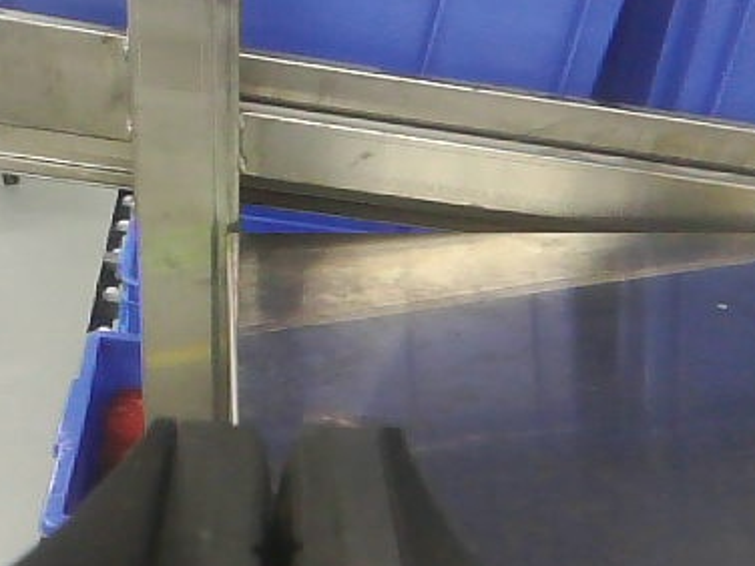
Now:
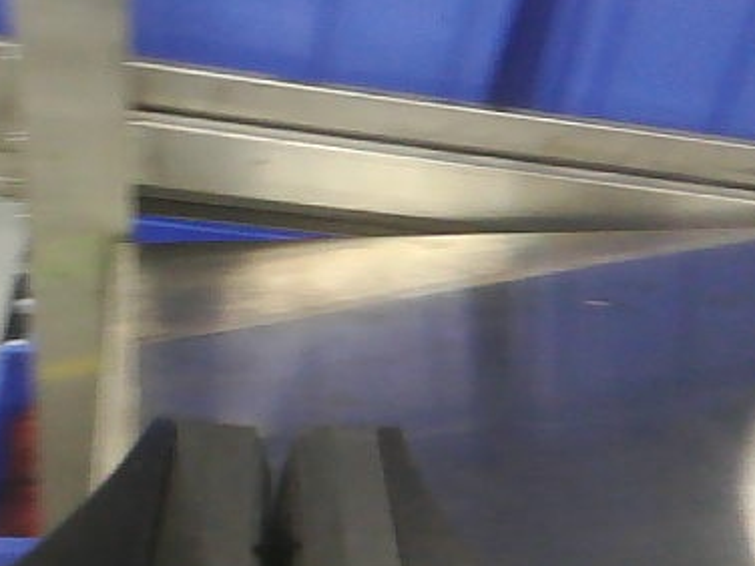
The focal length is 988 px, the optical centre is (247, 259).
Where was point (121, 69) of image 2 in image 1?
[235, 61]
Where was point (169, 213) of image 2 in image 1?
[272, 205]
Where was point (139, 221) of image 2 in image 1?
[242, 213]
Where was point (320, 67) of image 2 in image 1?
[425, 61]
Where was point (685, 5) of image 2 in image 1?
out of view
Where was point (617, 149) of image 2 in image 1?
[734, 148]
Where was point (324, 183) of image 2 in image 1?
[429, 178]
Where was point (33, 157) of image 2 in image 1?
[142, 147]
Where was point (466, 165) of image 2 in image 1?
[576, 162]
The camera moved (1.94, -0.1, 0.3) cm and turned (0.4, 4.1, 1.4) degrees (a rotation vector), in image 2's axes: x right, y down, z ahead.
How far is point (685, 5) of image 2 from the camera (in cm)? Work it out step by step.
Same point in image 1: out of view, so can't triangulate
Depth ~ 68.2 cm
